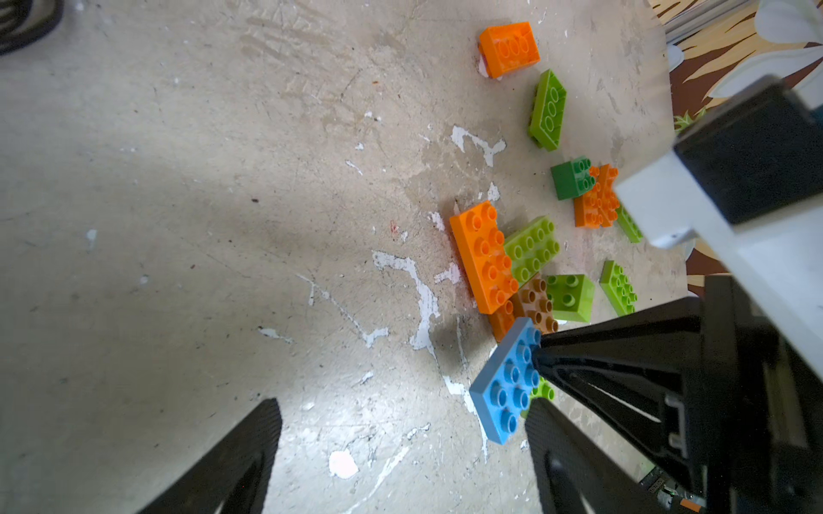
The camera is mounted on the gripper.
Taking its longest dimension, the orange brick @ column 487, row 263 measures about 62 mm.
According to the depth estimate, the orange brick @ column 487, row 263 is 185 mm from the camera.
